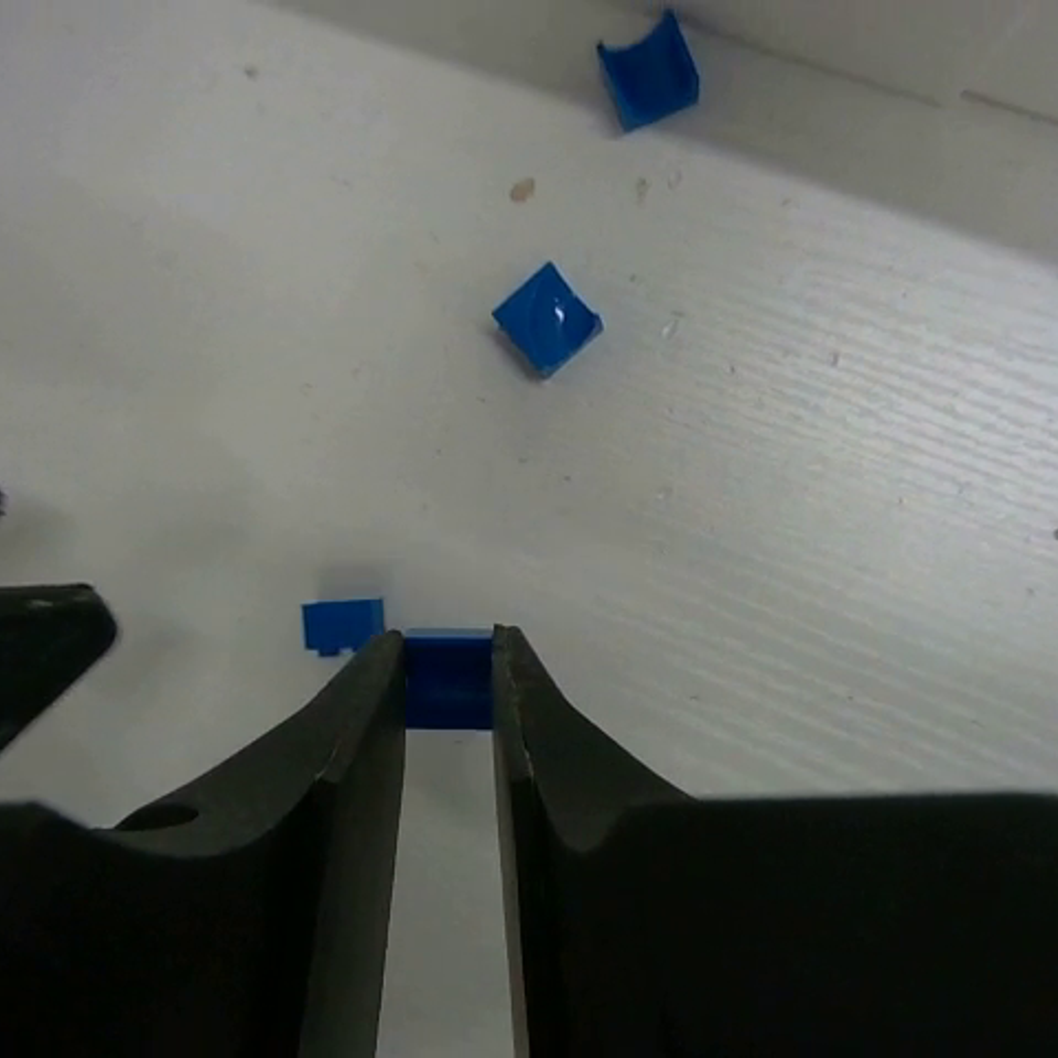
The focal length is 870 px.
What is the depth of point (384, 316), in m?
0.189
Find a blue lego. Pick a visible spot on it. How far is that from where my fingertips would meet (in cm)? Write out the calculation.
Where the fingertips would meet: pixel (449, 648), depth ≈ 14.9 cm
Blue lego: pixel (649, 76), depth ≈ 17.2 cm
Forward = object depth - fingertip depth = 17.2 - 14.9 = 2.3 cm
Right of the fingertips ≈ 3.9 cm
Down from the fingertips ≈ -11.1 cm
Distance = sqrt(forward^2 + right^2 + down^2) = sqrt(2.3^2 + 3.9^2 + (-11.1)^2) = 12.0 cm
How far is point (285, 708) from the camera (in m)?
0.192
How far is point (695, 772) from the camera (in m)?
0.173
